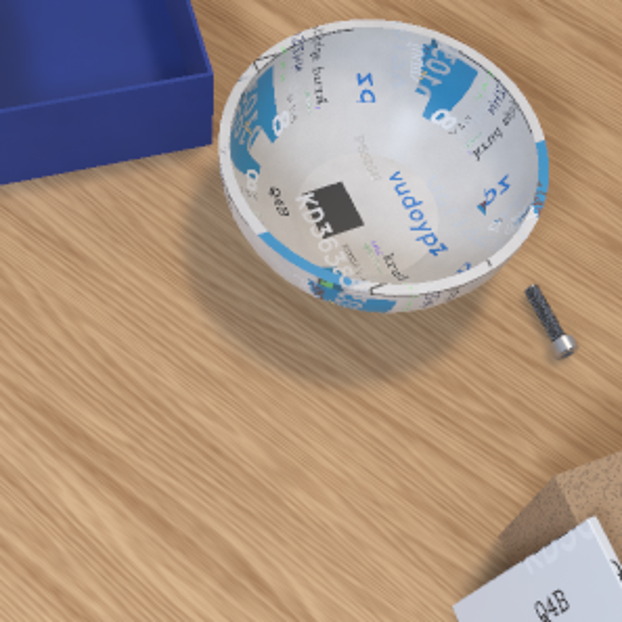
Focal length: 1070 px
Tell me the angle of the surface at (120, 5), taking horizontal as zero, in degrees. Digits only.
0
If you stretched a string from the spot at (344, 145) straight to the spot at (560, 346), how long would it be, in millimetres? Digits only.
149
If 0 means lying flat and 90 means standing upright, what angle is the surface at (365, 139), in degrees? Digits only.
36
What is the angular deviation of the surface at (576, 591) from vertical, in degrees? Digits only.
18
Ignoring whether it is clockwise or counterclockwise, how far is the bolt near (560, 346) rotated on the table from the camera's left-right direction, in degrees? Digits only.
68
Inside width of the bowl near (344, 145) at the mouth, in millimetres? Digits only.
142
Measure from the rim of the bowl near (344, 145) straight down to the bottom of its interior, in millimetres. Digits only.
58
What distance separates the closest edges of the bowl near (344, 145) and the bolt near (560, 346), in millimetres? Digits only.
29
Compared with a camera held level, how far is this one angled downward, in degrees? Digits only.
63
